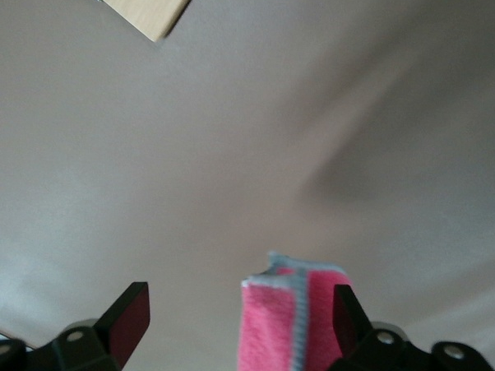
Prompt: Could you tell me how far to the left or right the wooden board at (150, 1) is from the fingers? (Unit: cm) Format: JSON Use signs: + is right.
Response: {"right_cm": -9.1}

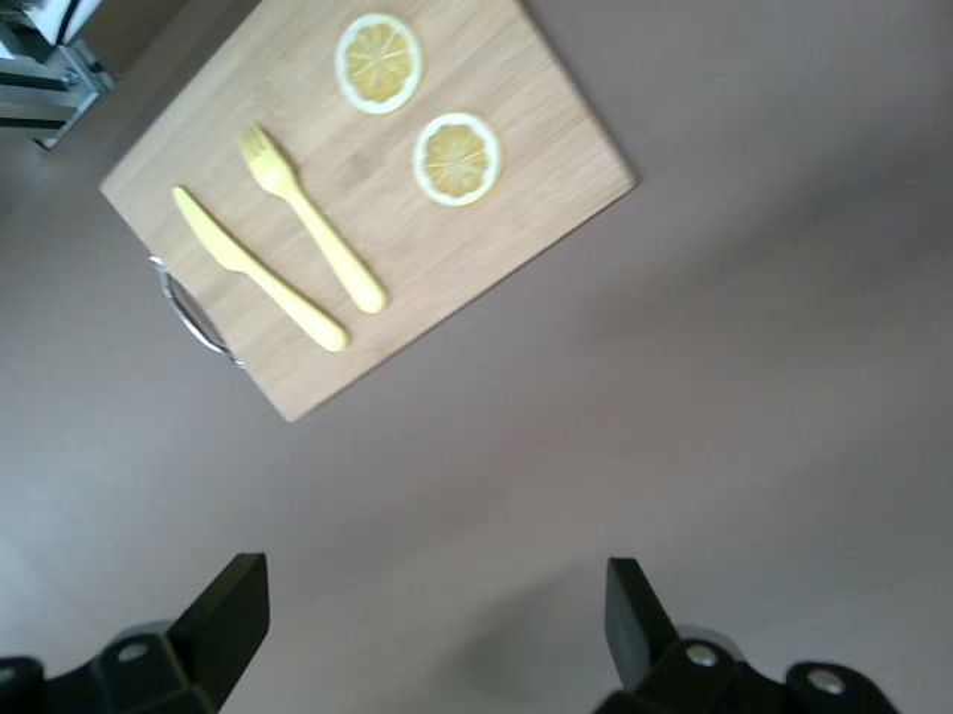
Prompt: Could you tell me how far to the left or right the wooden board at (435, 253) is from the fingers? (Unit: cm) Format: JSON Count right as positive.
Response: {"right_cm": -1.9}

